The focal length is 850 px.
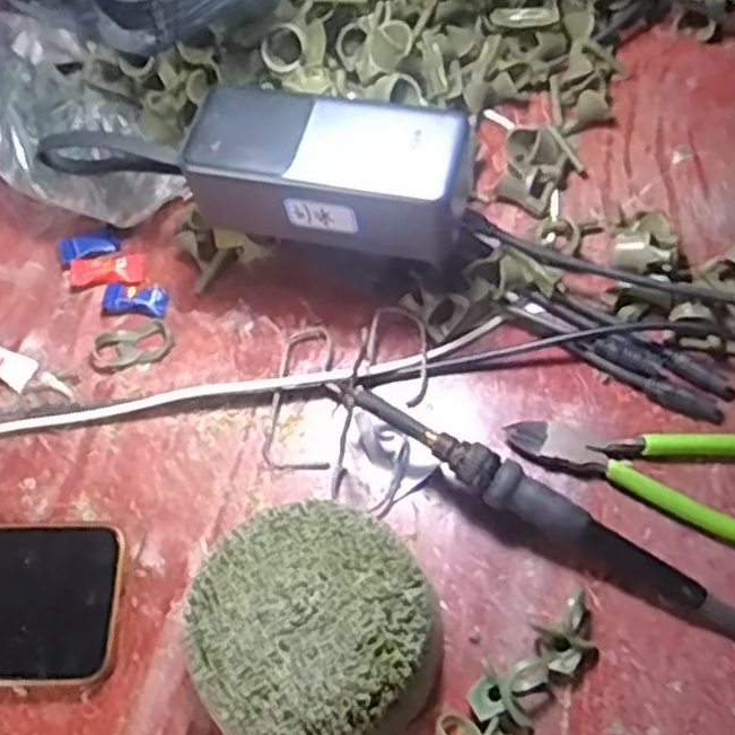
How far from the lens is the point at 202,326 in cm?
47.1

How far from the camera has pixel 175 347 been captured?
1.530 feet

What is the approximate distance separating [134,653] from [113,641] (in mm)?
11

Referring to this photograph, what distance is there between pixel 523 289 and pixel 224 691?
0.249 metres

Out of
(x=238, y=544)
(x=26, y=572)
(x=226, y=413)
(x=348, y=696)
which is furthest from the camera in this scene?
(x=226, y=413)

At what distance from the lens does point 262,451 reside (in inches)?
17.03

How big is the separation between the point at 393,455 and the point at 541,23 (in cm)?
27.7

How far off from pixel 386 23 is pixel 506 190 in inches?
4.46

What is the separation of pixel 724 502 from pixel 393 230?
7.90 inches

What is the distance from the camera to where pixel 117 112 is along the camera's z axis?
47.3 cm

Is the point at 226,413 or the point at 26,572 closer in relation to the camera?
the point at 26,572

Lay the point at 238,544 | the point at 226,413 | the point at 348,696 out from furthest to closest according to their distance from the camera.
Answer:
the point at 226,413 → the point at 238,544 → the point at 348,696

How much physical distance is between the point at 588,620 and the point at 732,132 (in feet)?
0.970

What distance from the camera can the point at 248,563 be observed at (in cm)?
35.9

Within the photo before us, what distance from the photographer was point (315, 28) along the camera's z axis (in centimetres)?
47.6

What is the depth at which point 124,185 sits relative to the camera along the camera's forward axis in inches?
18.80

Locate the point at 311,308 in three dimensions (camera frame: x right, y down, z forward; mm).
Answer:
(-31, -32, 469)

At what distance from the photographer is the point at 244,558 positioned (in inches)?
14.21

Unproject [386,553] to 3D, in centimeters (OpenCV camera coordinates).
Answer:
(0.8, 7.9, 35.9)

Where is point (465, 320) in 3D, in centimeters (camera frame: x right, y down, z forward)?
(5.1, -2.5, 44.5)

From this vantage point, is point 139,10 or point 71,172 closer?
point 139,10

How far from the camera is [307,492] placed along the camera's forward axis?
420 millimetres

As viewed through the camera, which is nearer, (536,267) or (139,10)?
(139,10)
